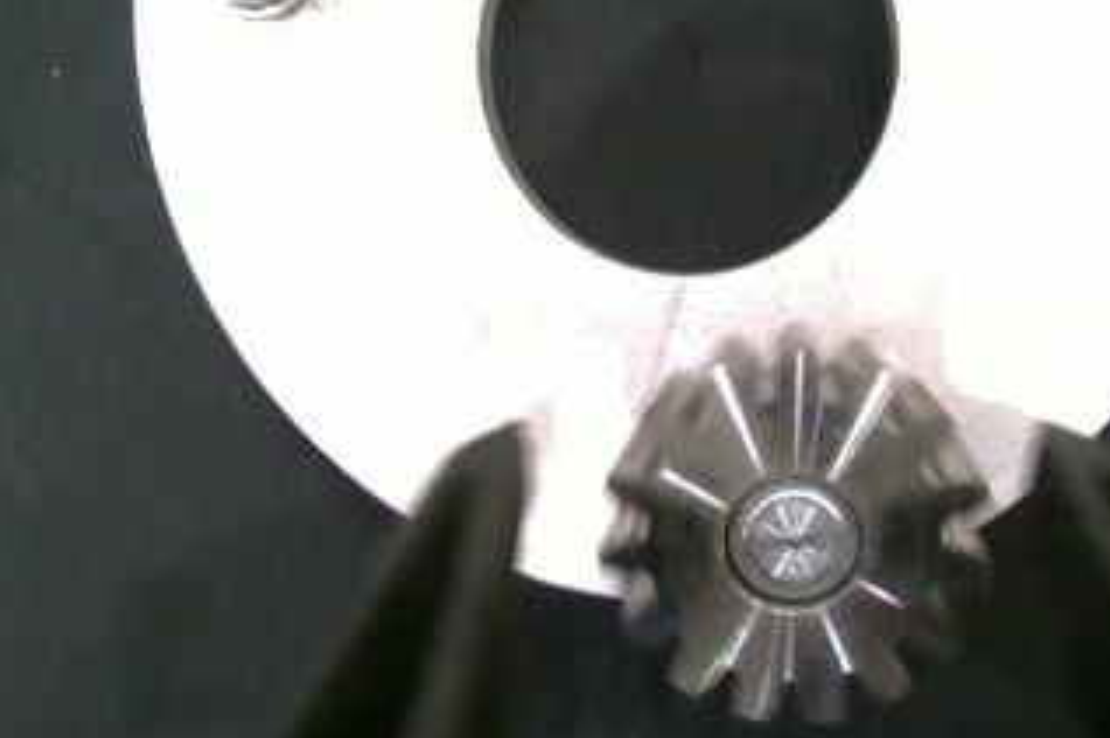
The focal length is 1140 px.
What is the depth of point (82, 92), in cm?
14.9
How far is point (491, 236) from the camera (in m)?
0.143
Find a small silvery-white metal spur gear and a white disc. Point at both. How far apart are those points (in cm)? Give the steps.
Small silvery-white metal spur gear: at (793, 547), depth ≈ 11.3 cm
White disc: at (1013, 260), depth ≈ 13.8 cm
Offset in the image plane ≈ 4.5 cm
Depth offset = 13.8 - 11.3 = 2.5 cm
Distance = √(offset in the image plane² + depth offset²) = √(4.5² + 2.5²) = 5.1 cm
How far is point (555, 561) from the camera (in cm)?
14.9
